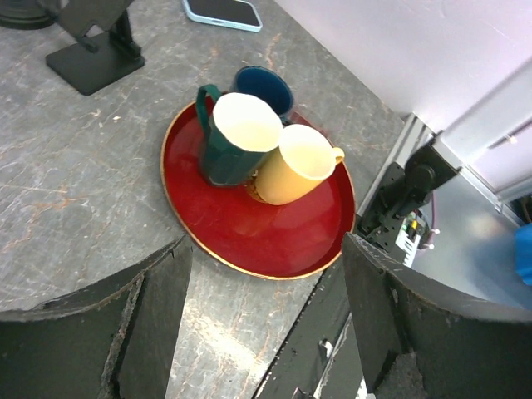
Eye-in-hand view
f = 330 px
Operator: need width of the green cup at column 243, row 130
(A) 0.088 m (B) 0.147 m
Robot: (A)
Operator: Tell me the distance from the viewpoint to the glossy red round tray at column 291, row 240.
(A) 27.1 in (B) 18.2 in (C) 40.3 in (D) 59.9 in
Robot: (B)
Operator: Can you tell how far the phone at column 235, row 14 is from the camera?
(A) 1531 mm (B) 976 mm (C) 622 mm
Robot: (C)
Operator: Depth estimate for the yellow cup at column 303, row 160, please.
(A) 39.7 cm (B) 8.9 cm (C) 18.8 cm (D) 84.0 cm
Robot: (A)
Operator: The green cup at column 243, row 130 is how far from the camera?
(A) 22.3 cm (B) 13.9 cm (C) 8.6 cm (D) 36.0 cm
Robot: (D)
